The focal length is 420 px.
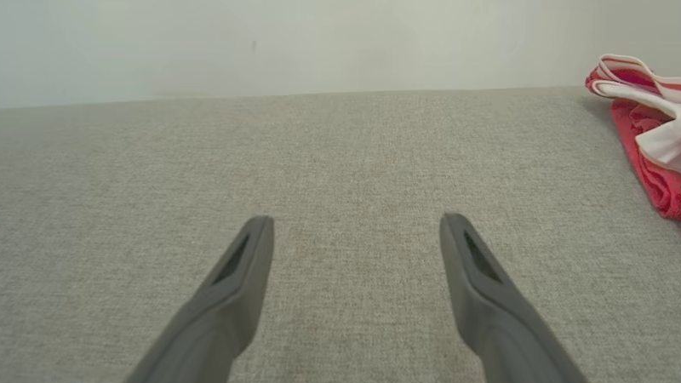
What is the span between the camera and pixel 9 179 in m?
0.26

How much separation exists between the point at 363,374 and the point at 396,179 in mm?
115

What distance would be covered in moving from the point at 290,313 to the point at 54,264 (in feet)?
0.37

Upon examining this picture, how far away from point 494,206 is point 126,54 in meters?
0.53

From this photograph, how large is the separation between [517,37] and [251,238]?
49.7 cm

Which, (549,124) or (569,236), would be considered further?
(549,124)

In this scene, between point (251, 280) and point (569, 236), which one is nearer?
point (251, 280)

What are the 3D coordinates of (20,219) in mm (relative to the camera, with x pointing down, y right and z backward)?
(14, -163, -222)

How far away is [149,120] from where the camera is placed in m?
0.33

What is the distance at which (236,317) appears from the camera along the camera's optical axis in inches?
3.31

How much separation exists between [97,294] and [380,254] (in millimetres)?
117

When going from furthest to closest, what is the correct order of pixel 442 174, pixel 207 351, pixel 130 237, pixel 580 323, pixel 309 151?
1. pixel 309 151
2. pixel 442 174
3. pixel 130 237
4. pixel 580 323
5. pixel 207 351

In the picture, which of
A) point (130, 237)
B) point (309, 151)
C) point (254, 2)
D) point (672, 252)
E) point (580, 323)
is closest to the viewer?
point (580, 323)

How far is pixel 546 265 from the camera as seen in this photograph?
166 millimetres

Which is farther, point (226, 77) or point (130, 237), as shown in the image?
point (226, 77)

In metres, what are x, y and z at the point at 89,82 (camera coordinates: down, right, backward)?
(-0.145, -0.332, -0.584)

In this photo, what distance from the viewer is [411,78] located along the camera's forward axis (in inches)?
20.97

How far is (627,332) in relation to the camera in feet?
0.45

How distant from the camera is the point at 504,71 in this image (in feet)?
1.69

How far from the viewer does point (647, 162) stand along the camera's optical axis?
8.27 inches

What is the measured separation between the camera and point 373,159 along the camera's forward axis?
24.5cm

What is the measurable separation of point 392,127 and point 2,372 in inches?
9.15

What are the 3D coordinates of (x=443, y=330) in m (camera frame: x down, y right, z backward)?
(0.050, 0.037, -0.145)
